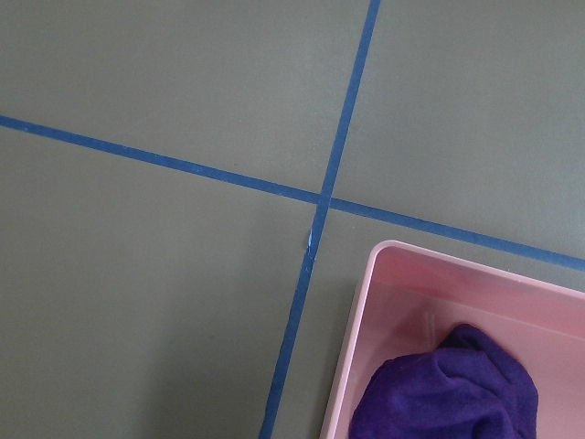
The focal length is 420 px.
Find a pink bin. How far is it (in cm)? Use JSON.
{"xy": [417, 292], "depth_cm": 35.9}
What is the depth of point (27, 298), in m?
0.355
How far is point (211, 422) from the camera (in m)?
0.332
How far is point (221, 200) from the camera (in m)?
0.382
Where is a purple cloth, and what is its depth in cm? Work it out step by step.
Location: (462, 390)
Opposite edges: (370, 381), (532, 381)
Span in the image = 532 - 370 = 162 px
Actual span ~ 12.8 cm
Depth = focal length * actual span / span in the image = 420 * 12.8 / 162 = 33.2 cm
